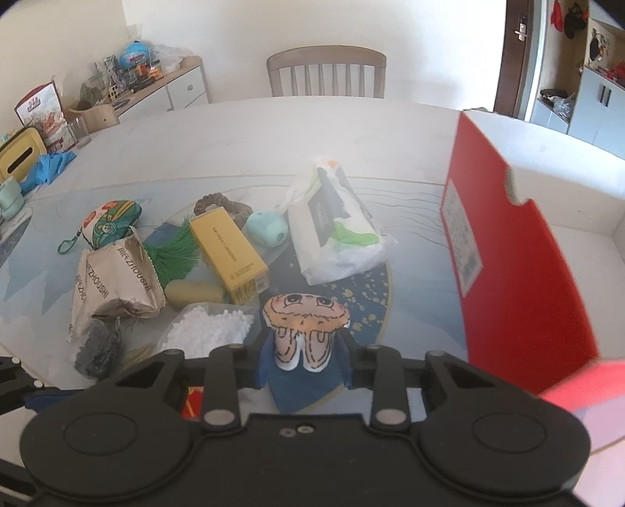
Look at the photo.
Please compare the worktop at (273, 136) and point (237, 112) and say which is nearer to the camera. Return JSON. {"estimate": "worktop at (273, 136)"}
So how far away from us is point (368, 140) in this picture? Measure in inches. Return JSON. {"estimate_in": 14.9}
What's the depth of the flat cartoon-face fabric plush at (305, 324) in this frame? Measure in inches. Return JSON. {"estimate_in": 5.0}
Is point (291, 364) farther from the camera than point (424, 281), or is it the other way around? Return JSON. {"estimate": "point (424, 281)"}
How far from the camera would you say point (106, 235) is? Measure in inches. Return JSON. {"estimate_in": 8.9}
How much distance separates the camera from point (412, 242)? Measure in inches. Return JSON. {"estimate_in": 9.8}
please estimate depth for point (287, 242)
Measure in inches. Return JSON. {"estimate_in": 10.0}
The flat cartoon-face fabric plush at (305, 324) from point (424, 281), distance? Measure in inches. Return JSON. {"estimate_in": 5.3}
